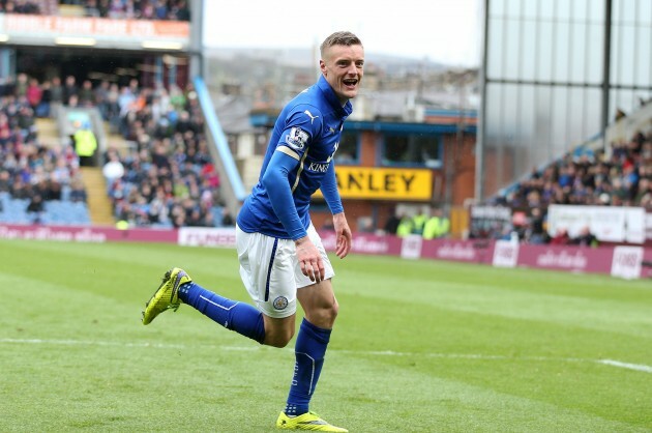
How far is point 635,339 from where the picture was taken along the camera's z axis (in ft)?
44.6

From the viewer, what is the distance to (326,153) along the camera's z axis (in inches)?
274

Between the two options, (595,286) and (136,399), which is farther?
(595,286)

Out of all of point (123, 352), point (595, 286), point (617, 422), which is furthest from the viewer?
point (595, 286)

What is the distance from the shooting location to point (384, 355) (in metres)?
11.1

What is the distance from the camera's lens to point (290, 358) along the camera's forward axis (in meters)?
10.6

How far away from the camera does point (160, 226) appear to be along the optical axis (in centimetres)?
4225

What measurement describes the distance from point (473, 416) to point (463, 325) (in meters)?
6.88

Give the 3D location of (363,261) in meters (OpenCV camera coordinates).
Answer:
(0.97, 1.15, 32.12)

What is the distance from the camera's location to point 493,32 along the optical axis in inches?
1791

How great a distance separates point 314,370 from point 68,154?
39.8m

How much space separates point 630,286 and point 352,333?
41.7 feet

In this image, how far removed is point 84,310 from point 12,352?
4.36 metres

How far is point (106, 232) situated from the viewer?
129ft

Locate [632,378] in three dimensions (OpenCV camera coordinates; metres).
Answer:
(2.45, 1.29, 10.02)

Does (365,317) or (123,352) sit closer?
(123,352)

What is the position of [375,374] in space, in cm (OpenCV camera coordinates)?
(38, 122, 968)

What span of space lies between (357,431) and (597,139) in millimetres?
40104

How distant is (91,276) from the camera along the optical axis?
20.6 m

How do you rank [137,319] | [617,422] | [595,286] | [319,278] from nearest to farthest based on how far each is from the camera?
1. [319,278]
2. [617,422]
3. [137,319]
4. [595,286]

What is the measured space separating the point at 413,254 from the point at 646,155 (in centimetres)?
814

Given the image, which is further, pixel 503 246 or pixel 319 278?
pixel 503 246

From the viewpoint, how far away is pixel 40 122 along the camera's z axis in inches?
1937
